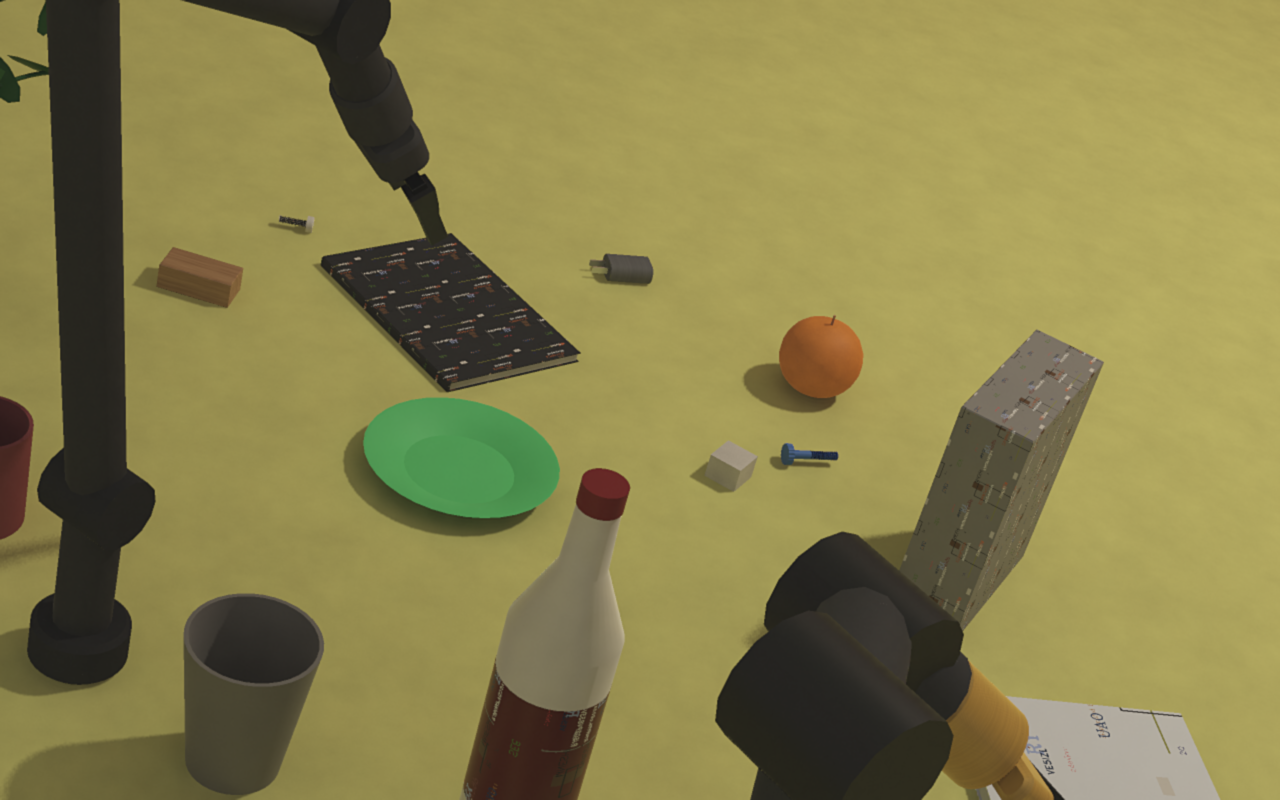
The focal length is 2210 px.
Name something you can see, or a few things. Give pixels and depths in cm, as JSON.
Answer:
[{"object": "bolt", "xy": [299, 222], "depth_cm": 206.8}, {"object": "plate", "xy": [461, 457], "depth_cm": 182.9}]

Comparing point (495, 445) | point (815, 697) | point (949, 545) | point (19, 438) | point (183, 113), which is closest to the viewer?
point (815, 697)

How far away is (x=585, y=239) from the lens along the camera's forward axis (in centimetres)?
218.5

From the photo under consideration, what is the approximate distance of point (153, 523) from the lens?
5.495 ft

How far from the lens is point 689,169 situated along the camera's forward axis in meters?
2.361

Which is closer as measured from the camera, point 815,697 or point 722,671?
point 815,697

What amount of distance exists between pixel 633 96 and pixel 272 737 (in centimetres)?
120.2

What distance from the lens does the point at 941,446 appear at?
79.63 inches

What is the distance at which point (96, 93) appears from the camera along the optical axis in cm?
123.7

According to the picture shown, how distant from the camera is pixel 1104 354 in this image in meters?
2.237

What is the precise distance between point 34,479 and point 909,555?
68.3 cm

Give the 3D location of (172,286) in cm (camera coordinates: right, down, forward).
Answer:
(-40.9, -9.9, 193.6)

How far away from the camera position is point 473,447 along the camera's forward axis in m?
1.845

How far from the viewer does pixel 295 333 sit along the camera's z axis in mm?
1930

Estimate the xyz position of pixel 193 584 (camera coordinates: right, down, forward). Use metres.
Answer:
(-0.329, 0.136, 1.628)

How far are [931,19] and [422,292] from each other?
110.4cm

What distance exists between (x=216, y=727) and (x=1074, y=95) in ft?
5.523

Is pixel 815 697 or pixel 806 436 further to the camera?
pixel 806 436
